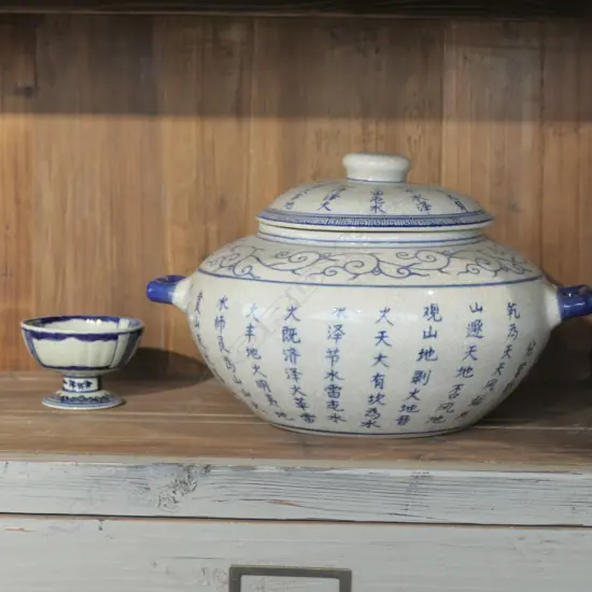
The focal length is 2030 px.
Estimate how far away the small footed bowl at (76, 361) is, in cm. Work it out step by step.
Opposite edges: (20, 327), (143, 327)
Physical size ≈ 10.6 cm
Apparent size = 143 - 20 = 123 px
Depth = focal length · physical size / apparent size = 2030 · 10.6 / 123 = 174.9 cm
